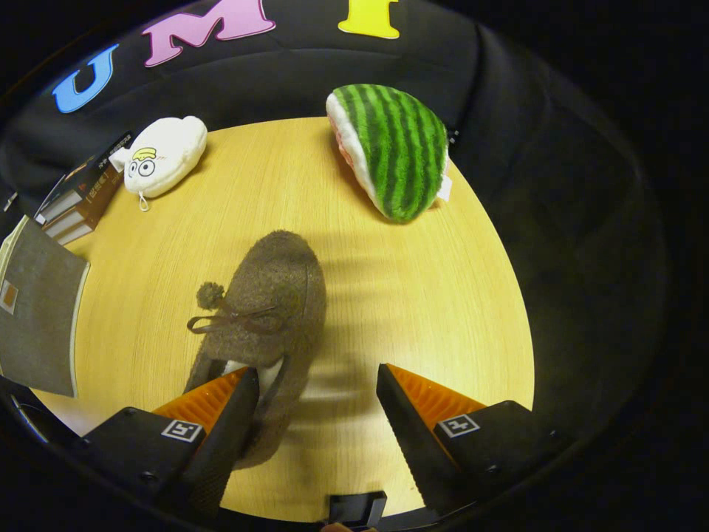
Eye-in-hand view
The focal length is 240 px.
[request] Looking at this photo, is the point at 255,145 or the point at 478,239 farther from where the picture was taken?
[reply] The point at 255,145
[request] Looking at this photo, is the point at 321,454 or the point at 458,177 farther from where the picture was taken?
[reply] The point at 458,177
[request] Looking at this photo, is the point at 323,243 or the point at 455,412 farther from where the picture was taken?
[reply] The point at 323,243
